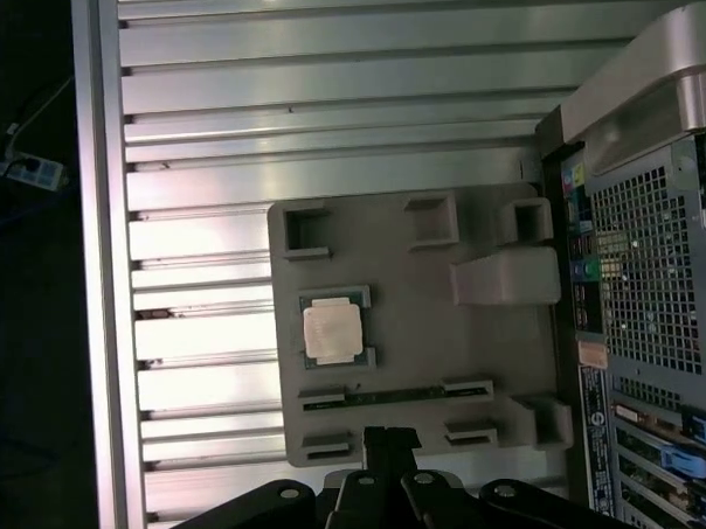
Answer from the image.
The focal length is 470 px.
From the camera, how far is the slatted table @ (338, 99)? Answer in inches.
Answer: 14.7 in
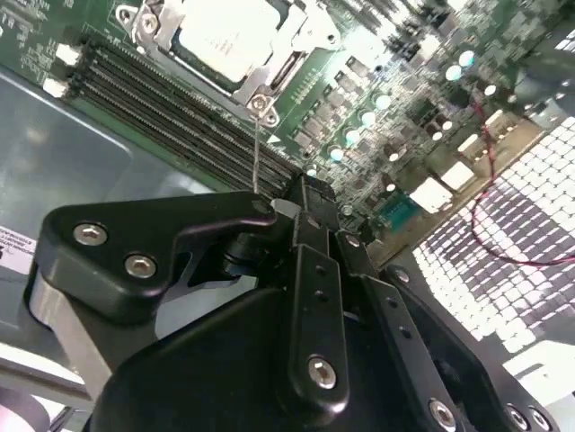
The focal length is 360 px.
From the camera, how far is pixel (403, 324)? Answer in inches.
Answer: 3.5 in
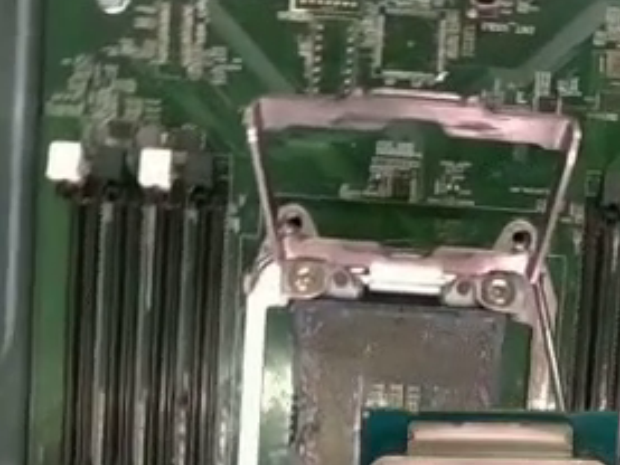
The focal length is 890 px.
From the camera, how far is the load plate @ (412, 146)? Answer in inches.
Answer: 8.6 in
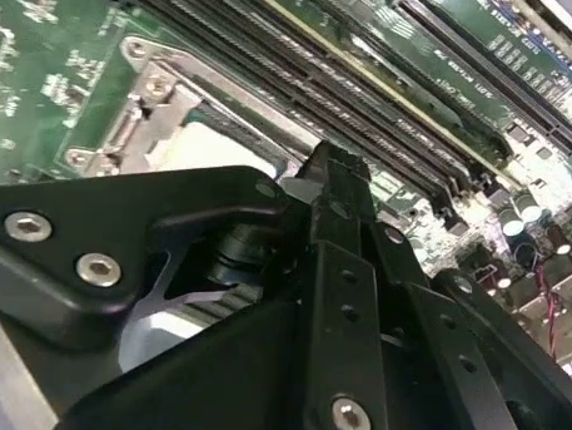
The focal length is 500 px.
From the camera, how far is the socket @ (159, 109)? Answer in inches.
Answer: 7.1 in
